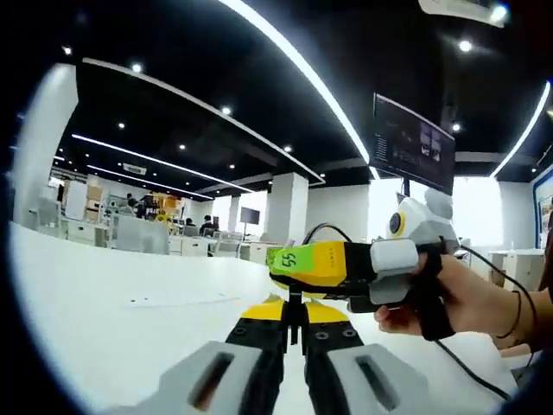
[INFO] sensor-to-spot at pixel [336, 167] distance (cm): 421
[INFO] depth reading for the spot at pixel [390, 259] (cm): 10
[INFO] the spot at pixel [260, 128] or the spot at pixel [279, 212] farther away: spot at pixel [279, 212]
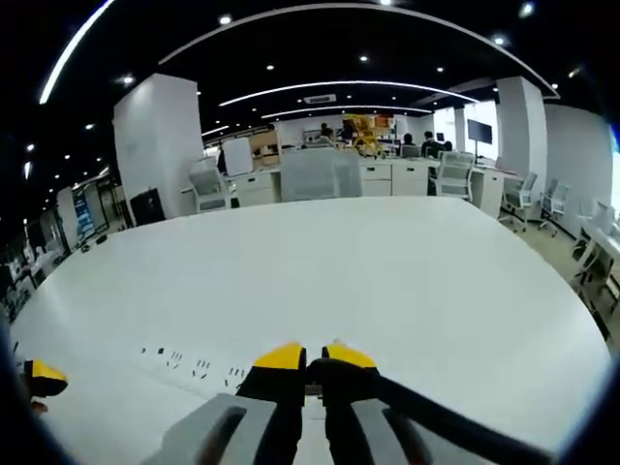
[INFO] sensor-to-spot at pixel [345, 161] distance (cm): 104
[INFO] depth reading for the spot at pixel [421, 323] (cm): 19
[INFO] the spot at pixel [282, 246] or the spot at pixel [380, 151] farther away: spot at pixel [380, 151]
